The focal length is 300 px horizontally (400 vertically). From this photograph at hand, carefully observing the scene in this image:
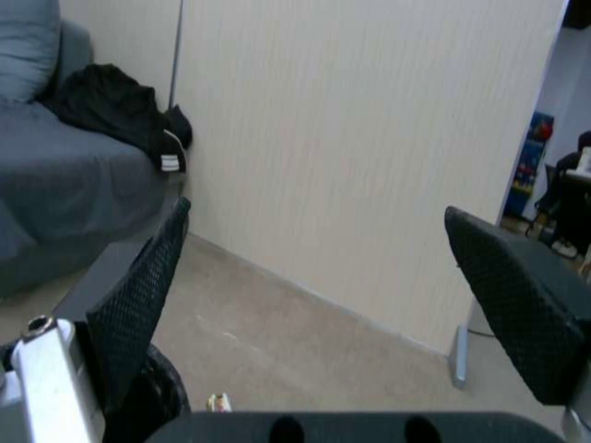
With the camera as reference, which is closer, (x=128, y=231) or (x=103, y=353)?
(x=103, y=353)

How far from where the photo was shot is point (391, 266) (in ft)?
3.689

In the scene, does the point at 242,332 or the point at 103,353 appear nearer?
the point at 103,353

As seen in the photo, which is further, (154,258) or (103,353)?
(154,258)

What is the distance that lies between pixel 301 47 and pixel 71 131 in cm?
80.5

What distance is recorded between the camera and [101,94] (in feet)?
3.845

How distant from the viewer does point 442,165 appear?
1029mm

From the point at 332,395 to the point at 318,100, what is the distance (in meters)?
0.757

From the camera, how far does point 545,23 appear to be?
896 mm

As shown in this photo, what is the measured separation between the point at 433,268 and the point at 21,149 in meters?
1.236

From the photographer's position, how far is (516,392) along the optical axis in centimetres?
104.5

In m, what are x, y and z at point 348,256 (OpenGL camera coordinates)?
(0.198, -0.098, -1.166)

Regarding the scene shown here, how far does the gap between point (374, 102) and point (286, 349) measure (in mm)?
695

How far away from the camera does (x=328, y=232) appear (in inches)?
46.27

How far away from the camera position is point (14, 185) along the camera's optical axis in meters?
0.661

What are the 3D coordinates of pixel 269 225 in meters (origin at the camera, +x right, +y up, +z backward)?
(-0.110, -0.008, -1.241)

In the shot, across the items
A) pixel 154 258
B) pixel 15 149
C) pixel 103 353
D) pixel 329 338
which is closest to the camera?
pixel 103 353

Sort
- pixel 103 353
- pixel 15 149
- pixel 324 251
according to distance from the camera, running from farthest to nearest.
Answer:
pixel 324 251 > pixel 15 149 > pixel 103 353

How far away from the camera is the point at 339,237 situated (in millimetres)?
1166

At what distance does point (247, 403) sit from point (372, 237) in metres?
0.647

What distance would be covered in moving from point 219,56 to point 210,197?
0.436 m

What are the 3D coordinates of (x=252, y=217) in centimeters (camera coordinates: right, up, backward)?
(-18.7, 1.7, -126.1)

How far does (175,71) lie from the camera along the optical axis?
126.8 cm
